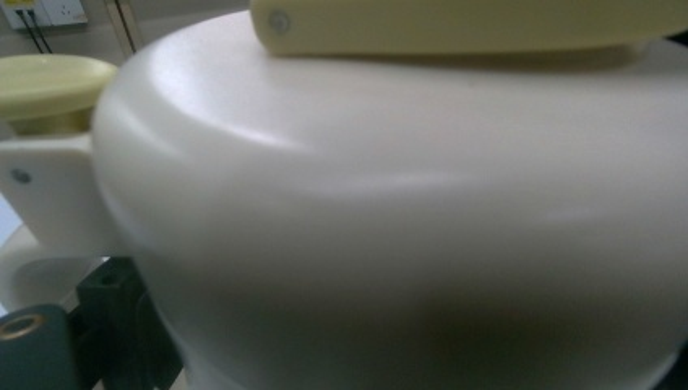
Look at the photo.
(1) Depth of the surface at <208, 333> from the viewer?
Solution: Roughly 6 centimetres.
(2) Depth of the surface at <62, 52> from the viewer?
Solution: Roughly 103 centimetres.
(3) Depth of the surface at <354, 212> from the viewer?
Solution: Roughly 5 centimetres.
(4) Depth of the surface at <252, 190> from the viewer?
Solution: Roughly 5 centimetres.
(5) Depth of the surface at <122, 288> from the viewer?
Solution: Roughly 6 centimetres.
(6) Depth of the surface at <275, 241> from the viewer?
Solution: Roughly 5 centimetres.
